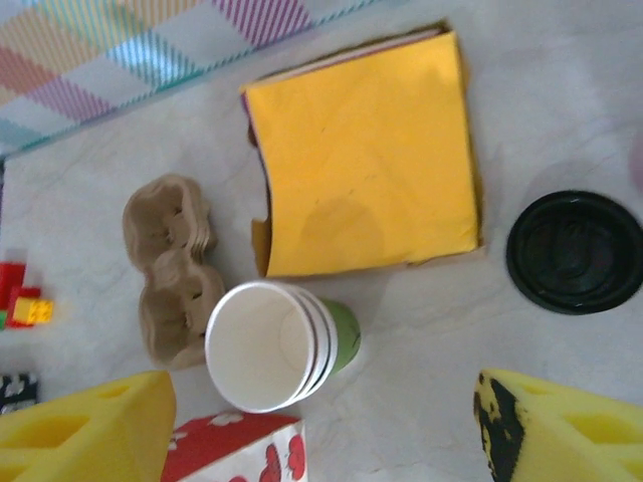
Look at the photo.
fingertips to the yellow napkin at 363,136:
317 mm
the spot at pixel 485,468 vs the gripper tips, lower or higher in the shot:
lower
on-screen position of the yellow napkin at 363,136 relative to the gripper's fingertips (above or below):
above
